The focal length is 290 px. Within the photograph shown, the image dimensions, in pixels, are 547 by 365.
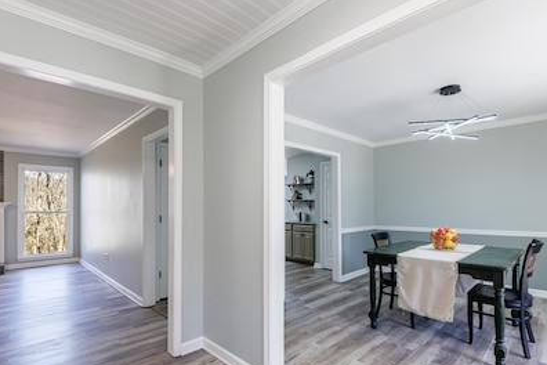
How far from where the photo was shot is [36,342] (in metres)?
2.80

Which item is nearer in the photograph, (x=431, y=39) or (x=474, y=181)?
(x=431, y=39)

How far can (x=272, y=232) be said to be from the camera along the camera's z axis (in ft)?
6.73

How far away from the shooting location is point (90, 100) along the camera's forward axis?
360 cm

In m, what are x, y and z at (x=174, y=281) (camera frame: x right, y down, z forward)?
(-0.86, 0.88, 2.52)

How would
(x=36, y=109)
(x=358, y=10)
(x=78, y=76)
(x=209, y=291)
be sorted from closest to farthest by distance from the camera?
(x=358, y=10)
(x=78, y=76)
(x=209, y=291)
(x=36, y=109)

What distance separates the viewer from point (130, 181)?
4391mm

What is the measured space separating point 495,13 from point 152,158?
3.74 metres

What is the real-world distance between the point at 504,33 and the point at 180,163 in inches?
110

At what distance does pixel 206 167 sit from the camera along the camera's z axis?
107 inches

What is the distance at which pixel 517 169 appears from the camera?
4.19 metres

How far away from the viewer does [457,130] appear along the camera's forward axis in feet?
15.7

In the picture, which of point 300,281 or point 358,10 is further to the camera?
point 300,281

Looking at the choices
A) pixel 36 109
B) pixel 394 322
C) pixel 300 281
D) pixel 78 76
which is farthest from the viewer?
pixel 300 281

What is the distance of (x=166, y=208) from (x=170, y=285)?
5.76 ft

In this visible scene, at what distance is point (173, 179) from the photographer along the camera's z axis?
259 cm

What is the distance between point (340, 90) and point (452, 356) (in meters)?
2.83

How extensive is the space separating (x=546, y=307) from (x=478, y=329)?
148 cm

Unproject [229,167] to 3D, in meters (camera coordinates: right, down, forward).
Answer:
(-0.35, -0.10, 2.45)

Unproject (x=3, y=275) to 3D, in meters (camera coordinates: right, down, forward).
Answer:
(-5.16, 1.83, 5.65)

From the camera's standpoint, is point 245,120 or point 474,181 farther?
point 474,181

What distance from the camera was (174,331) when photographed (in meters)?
2.47

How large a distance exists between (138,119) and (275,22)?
2.79 meters
